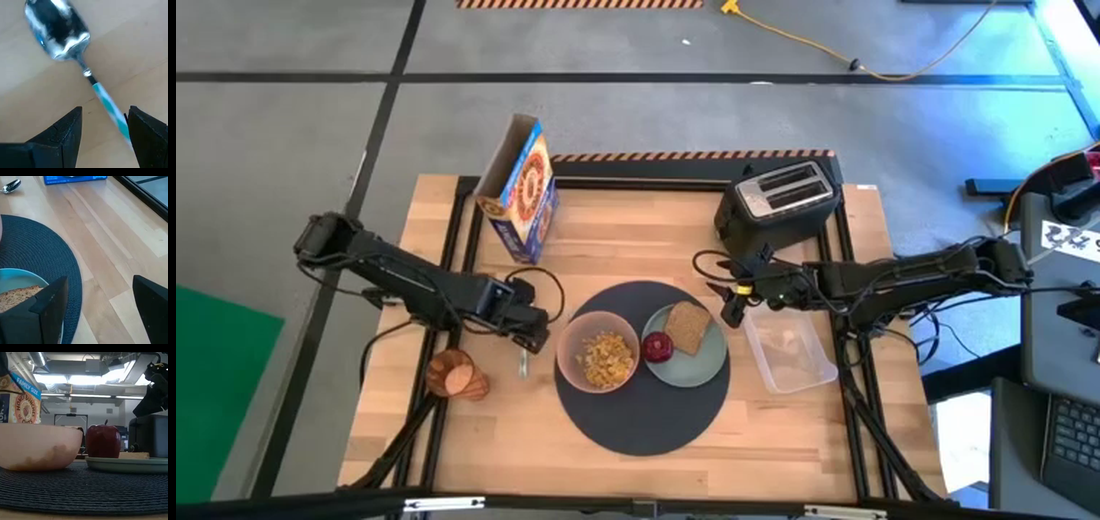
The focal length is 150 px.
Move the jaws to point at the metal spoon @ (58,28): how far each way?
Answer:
3.6 centimetres to the left / 5.7 centimetres up
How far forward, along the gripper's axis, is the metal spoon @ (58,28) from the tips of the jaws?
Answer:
~3.3 centimetres
